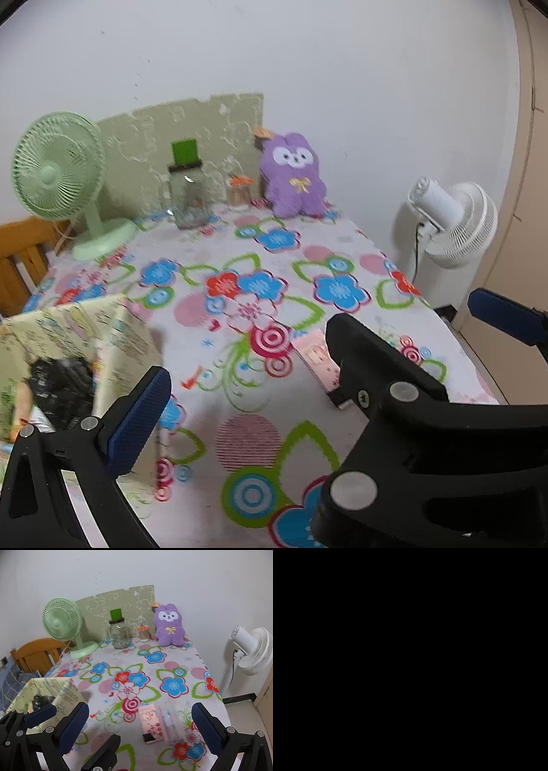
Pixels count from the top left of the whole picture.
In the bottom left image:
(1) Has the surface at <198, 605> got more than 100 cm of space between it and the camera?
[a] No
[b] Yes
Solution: [a] No
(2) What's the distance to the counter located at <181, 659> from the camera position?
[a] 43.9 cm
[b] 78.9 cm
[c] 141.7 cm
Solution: [a] 43.9 cm
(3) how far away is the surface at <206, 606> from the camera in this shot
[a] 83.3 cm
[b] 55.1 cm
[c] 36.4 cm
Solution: [b] 55.1 cm
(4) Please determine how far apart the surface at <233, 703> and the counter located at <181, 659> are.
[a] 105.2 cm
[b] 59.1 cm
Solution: [a] 105.2 cm
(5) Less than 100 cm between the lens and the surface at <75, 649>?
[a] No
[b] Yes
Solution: [b] Yes
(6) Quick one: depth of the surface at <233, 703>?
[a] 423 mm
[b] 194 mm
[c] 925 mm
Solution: [c] 925 mm
